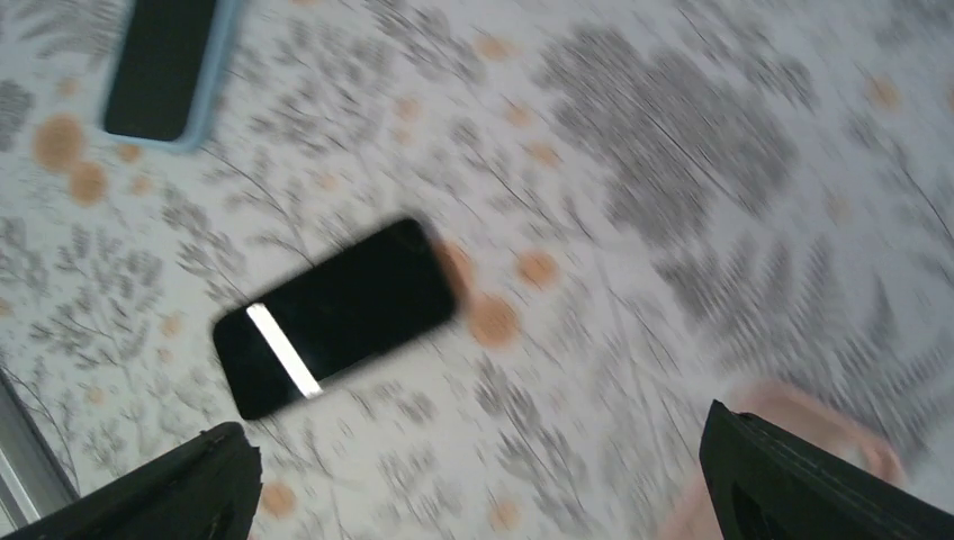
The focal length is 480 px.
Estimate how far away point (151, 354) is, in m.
0.306
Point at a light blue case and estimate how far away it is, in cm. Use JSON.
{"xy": [190, 140], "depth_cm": 30.8}
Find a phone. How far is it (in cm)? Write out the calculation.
Position in the image: (349, 309)
Endpoints: (227, 379), (440, 262)
Apparent span = √((440 − 227)² + (379 − 262)²) = 243 px
True span ≈ 14.7 cm
Distance from the camera = focal length × true span ÷ apparent span = 480 × 14.7 ÷ 243 = 29.0 cm
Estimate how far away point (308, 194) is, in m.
0.302
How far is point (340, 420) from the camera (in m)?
0.282
